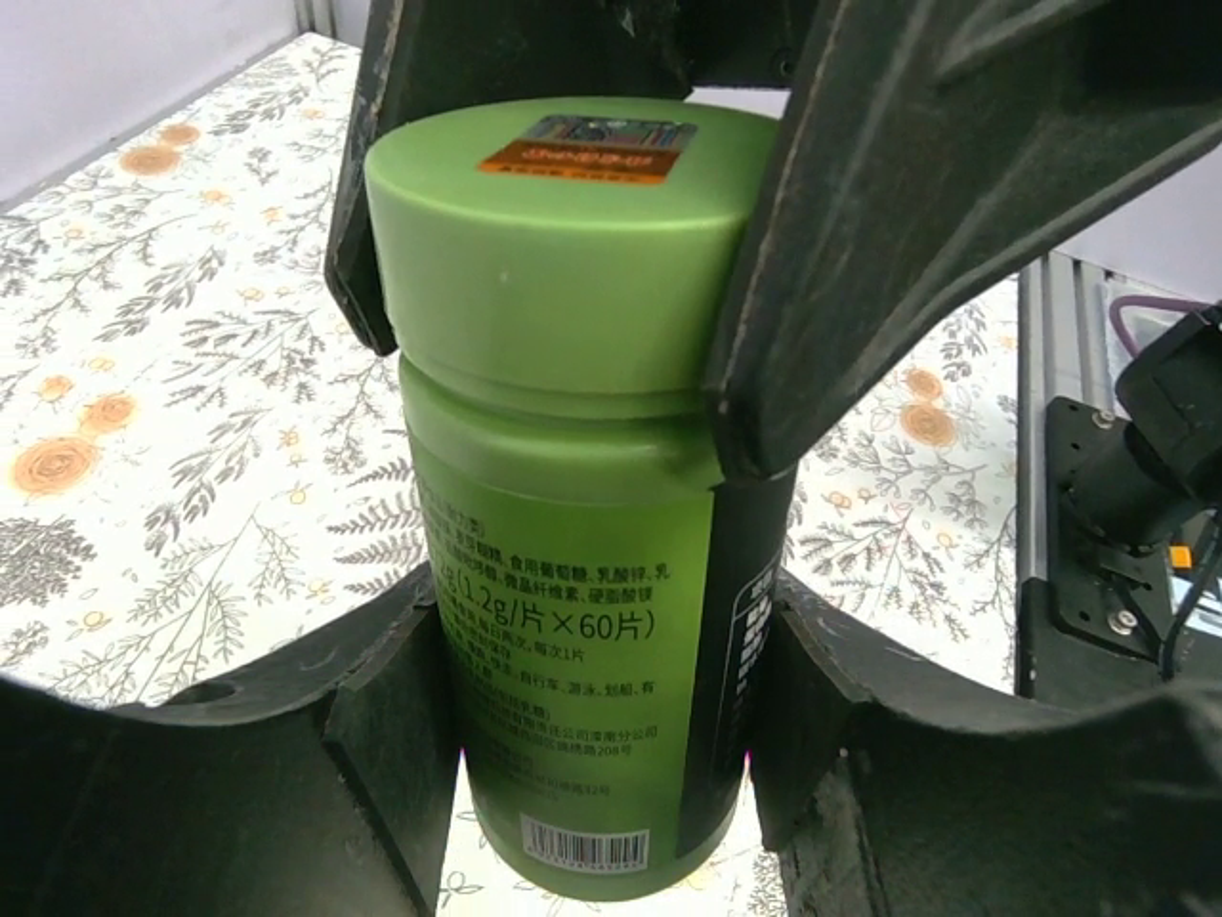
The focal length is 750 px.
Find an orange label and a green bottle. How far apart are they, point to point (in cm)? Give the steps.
Orange label: at (527, 157), depth ≈ 7.4 cm
Green bottle: at (558, 237), depth ≈ 5.9 cm
Gap in the image plane ≈ 1.3 cm
Depth gap = 7.4 - 5.9 = 1.5 cm
Distance = √(gap in the image plane² + depth gap²) = √(1.3² + 1.5²) = 2.0 cm
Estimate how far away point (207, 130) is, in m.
0.597
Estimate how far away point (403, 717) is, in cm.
9.4
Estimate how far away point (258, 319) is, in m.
0.479
